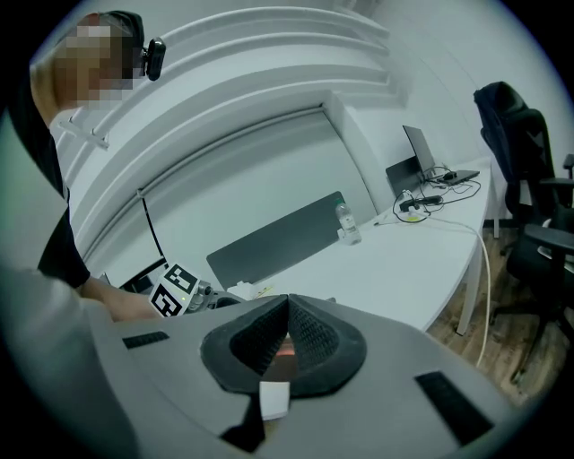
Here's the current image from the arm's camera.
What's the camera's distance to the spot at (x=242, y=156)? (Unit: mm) 921 mm
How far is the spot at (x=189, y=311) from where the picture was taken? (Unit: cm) 17.3 cm
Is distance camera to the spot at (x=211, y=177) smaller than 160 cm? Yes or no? yes
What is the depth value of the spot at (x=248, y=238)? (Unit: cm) 66.8 cm
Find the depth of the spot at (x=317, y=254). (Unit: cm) 70.8 cm
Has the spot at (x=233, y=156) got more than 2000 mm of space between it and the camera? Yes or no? no
